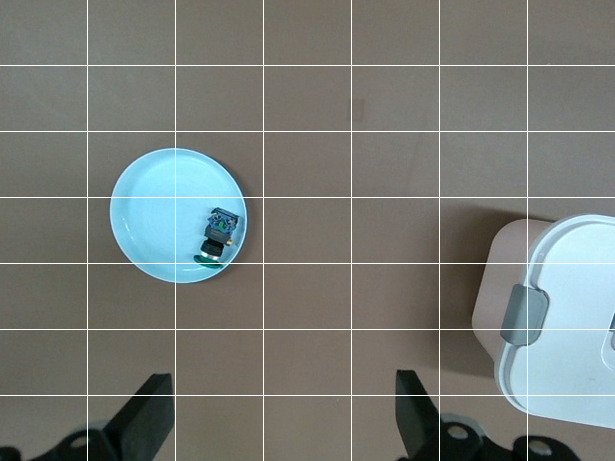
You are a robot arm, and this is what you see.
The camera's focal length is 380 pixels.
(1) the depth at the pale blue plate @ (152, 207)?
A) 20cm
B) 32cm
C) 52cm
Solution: C)
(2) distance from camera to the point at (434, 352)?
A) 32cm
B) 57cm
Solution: B)
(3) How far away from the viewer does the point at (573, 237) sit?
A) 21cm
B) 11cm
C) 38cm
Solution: C)
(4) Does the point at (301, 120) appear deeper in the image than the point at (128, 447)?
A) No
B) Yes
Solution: B)
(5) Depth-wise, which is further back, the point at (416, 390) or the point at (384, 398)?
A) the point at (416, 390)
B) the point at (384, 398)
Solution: B)
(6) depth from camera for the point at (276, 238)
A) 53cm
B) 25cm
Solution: A)
